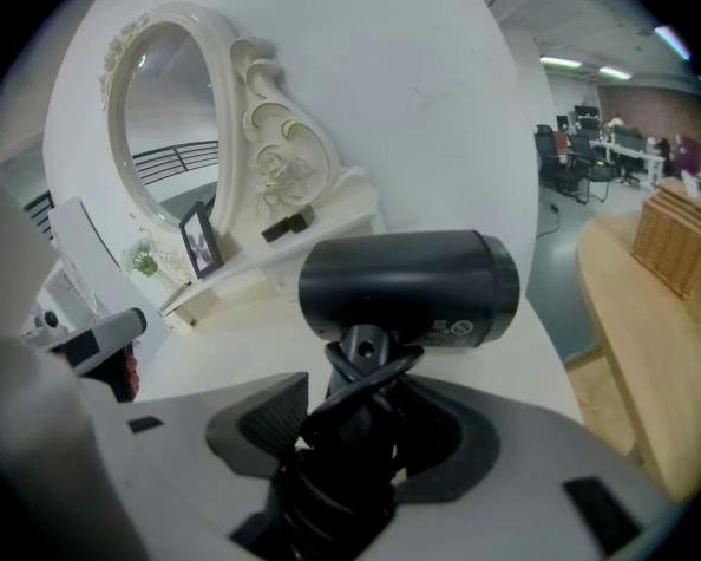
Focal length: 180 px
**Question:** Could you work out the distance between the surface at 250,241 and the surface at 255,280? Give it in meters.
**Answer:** About 0.104 m.

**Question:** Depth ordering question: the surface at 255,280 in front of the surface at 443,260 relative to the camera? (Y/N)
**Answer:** N.

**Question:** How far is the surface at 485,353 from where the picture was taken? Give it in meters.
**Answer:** About 0.108 m.

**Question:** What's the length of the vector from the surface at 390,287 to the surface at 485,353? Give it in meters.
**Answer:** About 0.096 m.

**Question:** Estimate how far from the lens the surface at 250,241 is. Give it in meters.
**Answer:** About 0.351 m.

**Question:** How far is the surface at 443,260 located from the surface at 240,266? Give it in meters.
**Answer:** About 0.256 m.

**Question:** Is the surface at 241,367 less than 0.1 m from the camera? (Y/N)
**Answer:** N.

